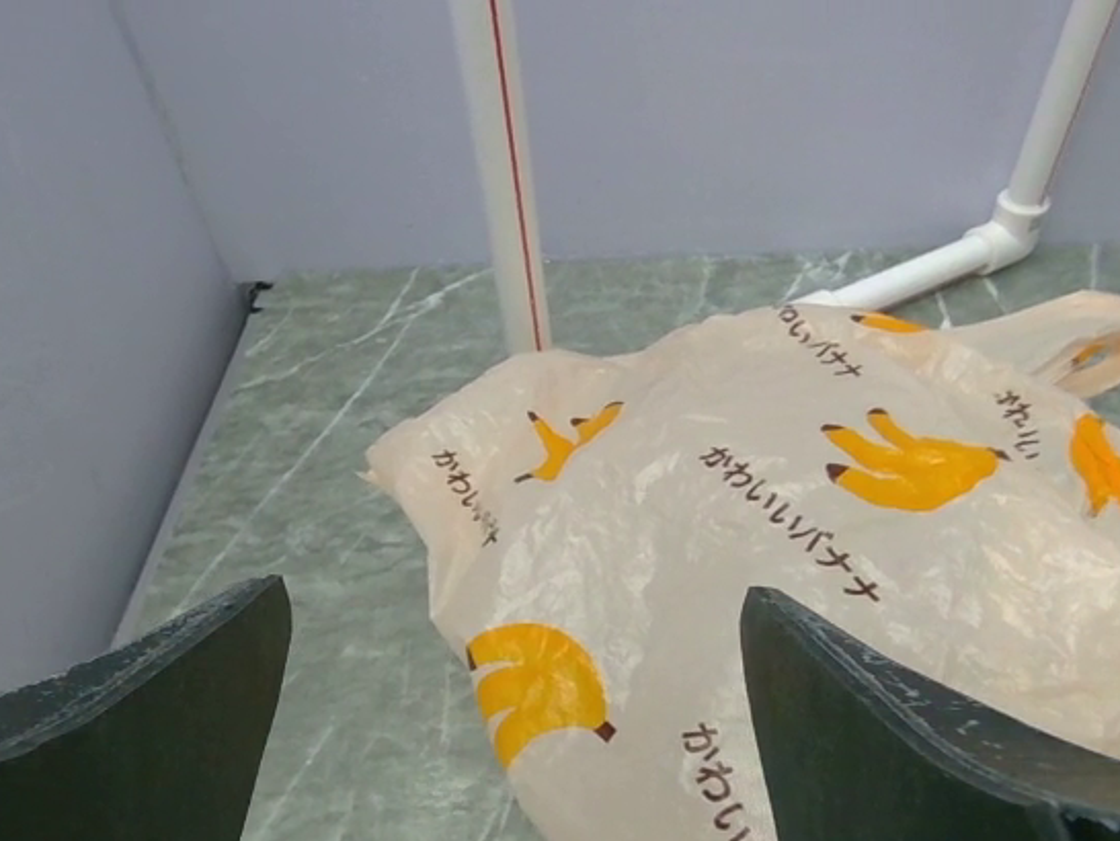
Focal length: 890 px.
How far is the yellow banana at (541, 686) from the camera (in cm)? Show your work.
Real span ≈ 4.3 cm
Edge pixels: (478, 704), (597, 671)
Span in the image = √((597 - 478)² + (704 - 671)²) = 123 px
Distance = focal length · real span / span in the image = 890 · 4.3 / 123 = 31.1 cm
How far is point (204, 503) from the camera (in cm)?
56.4
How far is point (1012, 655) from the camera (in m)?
0.241
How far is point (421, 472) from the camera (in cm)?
38.2
